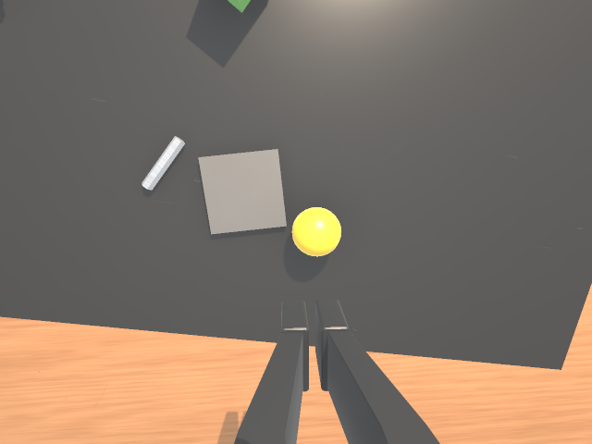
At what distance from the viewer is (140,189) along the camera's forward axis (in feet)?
0.880

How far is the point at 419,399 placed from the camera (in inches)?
12.78

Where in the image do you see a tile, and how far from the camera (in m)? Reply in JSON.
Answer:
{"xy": [243, 191], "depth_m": 0.265}

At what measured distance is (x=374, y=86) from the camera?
10.11 inches

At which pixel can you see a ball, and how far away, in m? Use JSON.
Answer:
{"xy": [316, 231], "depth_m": 0.241}

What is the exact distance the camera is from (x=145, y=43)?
0.244 m

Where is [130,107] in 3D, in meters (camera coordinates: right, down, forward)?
(-0.131, -0.090, 0.254)

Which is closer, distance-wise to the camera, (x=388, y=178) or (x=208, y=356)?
(x=388, y=178)

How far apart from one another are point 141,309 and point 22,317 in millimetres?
107

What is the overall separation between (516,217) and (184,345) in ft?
1.064

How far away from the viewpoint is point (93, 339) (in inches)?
11.72

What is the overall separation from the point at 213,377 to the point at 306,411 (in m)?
0.100

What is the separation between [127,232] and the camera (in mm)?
276

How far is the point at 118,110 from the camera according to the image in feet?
0.834

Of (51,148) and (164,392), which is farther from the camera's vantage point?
(164,392)

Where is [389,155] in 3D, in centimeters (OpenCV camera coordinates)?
(7.9, -5.5, 26.9)

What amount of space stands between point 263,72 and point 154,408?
328 mm

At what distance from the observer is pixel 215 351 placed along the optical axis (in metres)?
0.305

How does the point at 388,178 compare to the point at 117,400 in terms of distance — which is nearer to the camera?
the point at 388,178
